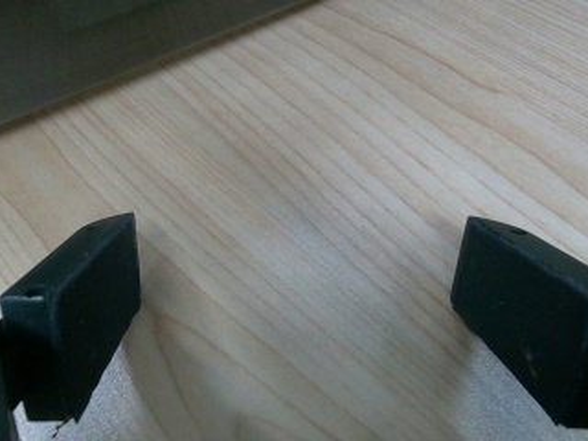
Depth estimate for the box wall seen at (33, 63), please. 11.4 cm
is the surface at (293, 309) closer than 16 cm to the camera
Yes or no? yes
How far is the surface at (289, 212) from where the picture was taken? 11.4 cm
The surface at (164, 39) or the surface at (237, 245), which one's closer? the surface at (237, 245)
